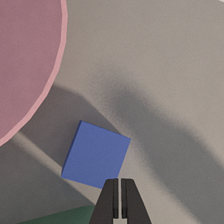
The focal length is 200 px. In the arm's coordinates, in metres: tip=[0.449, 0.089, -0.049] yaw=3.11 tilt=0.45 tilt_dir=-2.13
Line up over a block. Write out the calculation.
Block: pixel (94, 155)
Spot straight below the gripper: (101, 157)
Gap right in the image ≈ -0.004 m
Gap up in the image ≈ 0.001 m
Image right, in the arm's axes = (cos(yaw), sin(yaw)) = (cos(3.11), sin(3.11)) = (-1.000, 0.032)
Image up, in the arm's axes = (-sin(yaw), cos(yaw)) = (-0.032, -1.000)
Move = gap right × image right + gap up × image up = -0.004 × (-1.000, 0.032) + 0.001 × (-0.032, -1.000) = (0.004, -0.001) m
New position = tip + move = (0.449, 0.089) + (0.004, -0.001) = (0.453, 0.088) m
Distance to move = √(0.004² + (-0.001)²) = 0.004 m
Already lined up (within 0.02 m)? 0.004 < 0.02, so yes
